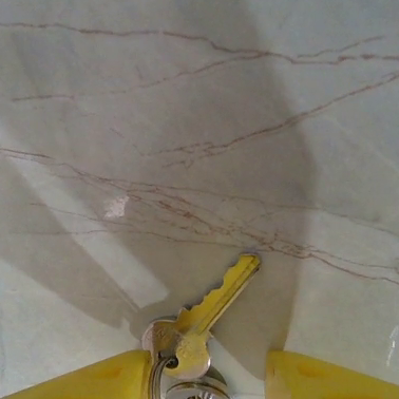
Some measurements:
Question: How far left/right, up/down and in/out from the fingertips is the small brass-coloured key located at x=215, y=303? Don't use digits.
Answer: right one millimetre, then up twenty millimetres, then back one millimetre

